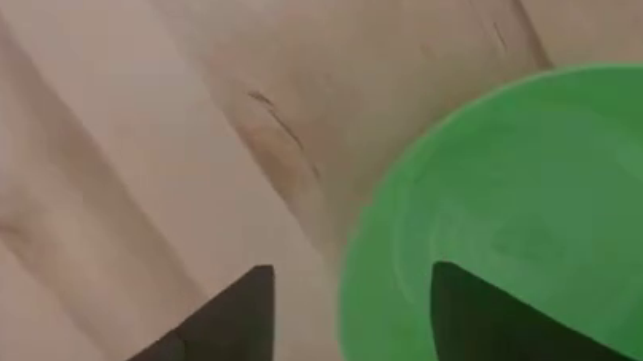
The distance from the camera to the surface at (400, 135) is 161 mm.
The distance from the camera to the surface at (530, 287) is 170 mm.
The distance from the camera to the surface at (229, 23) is 154 mm.
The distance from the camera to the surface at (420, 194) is 163 mm.
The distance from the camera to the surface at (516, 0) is 150 mm.
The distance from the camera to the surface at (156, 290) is 178 mm.
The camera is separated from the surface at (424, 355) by 165 mm.
